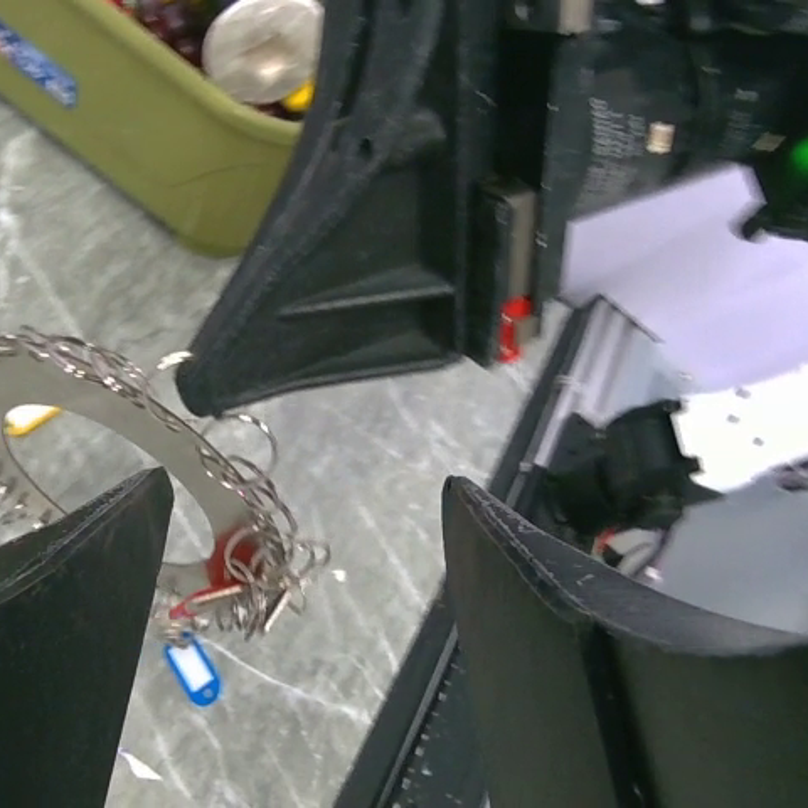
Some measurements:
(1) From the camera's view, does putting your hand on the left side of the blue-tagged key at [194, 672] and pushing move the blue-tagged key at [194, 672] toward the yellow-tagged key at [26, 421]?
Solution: No
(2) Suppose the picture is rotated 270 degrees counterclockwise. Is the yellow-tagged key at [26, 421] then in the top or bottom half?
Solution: Top
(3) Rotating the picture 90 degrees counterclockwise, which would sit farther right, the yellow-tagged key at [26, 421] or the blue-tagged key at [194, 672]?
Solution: The blue-tagged key
